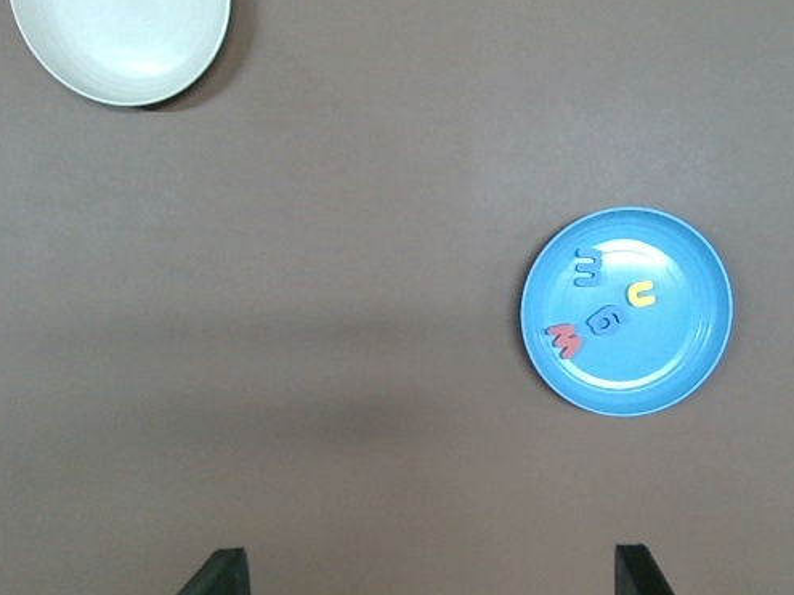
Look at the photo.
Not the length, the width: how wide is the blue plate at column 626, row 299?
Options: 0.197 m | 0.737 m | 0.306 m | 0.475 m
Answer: 0.197 m
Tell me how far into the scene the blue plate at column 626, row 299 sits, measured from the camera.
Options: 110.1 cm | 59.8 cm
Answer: 59.8 cm
